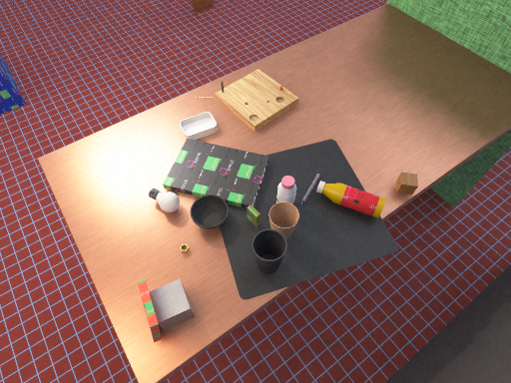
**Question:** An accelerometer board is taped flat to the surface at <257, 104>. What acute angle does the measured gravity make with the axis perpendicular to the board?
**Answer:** 0 degrees

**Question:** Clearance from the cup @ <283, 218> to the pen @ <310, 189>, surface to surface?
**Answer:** 6.2 cm

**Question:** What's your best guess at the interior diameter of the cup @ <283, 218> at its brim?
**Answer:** 6.4 cm

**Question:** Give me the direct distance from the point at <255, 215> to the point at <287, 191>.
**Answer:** 9.6 cm

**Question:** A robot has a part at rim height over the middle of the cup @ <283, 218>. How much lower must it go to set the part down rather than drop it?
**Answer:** 7.8 cm

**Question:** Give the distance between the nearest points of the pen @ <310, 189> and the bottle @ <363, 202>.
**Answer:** 1.4 cm

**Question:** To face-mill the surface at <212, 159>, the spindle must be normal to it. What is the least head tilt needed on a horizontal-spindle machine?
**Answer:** 90 degrees

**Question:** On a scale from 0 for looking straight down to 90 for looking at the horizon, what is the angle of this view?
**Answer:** 33 degrees

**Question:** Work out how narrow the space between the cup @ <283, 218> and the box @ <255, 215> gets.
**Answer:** 2.5 cm

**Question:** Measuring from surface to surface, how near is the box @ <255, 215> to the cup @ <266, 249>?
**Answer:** 6.6 cm

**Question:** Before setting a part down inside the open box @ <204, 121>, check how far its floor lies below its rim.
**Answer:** 2.2 cm

